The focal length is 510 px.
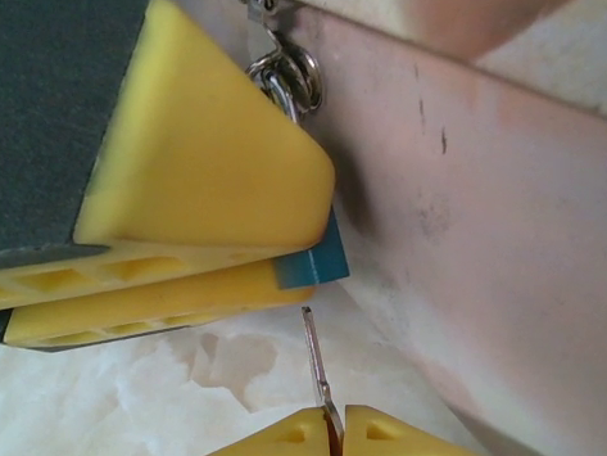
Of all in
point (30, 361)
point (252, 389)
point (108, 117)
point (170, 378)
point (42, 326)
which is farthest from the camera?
point (30, 361)

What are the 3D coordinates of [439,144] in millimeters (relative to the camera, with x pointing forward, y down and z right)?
(71, -12, 19)

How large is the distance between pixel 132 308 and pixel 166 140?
0.050 meters

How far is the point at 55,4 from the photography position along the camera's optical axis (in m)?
0.065

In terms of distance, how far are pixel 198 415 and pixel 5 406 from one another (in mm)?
110

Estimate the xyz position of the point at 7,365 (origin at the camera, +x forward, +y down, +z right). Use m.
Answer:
(0.255, 0.069, -0.148)

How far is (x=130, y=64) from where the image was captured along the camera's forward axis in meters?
0.064

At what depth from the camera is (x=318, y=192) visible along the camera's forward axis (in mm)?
82

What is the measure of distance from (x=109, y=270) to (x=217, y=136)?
24 millimetres

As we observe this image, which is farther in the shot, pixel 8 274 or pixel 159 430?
pixel 159 430

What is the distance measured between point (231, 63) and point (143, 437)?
0.166 meters

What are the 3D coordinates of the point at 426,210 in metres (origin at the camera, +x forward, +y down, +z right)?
(0.083, -0.003, 0.020)

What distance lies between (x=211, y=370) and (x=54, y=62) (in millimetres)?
157

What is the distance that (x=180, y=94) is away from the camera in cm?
6.6

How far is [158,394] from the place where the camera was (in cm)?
20.3

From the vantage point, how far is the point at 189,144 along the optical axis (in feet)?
0.216

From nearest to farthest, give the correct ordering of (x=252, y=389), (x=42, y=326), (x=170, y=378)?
1. (x=42, y=326)
2. (x=252, y=389)
3. (x=170, y=378)

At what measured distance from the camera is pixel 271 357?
0.630ft

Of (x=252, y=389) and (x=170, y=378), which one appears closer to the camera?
(x=252, y=389)

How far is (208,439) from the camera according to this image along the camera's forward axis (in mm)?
180

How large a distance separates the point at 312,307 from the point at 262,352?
1.03 inches

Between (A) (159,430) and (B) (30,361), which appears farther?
(B) (30,361)

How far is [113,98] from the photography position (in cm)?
6.3
